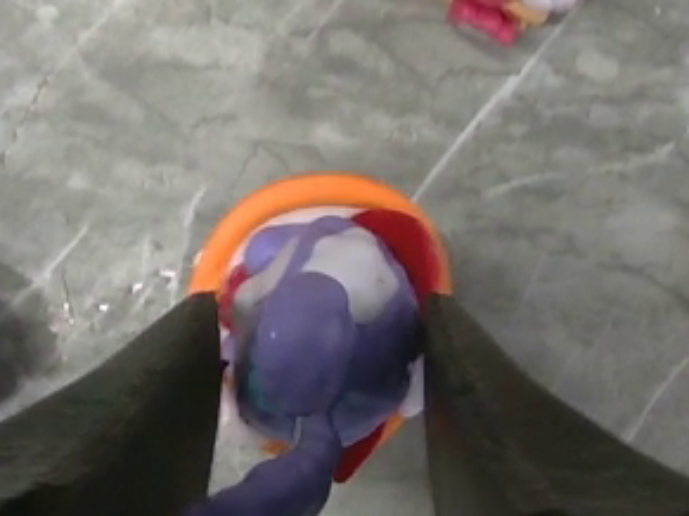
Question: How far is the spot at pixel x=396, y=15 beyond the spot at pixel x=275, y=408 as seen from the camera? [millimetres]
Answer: about 75 millimetres

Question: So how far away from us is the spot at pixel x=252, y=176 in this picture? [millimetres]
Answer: about 209 millimetres

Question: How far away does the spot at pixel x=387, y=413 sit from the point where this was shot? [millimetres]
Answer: about 146 millimetres

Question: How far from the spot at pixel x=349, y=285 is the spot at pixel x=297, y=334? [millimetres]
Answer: about 12 millimetres

